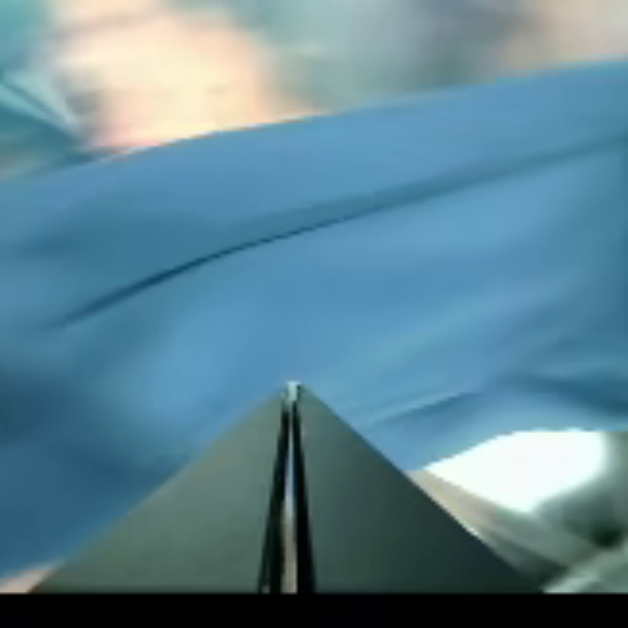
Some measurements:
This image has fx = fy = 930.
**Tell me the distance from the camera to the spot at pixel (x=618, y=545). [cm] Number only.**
41.6

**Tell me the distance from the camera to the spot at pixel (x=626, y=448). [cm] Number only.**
39.7

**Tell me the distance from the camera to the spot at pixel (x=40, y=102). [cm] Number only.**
25.6

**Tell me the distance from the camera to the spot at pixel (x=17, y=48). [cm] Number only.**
24.9

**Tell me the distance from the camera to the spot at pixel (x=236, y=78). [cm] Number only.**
27.4

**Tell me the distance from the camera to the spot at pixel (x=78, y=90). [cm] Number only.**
25.9

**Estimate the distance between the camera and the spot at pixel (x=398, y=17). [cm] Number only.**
28.6

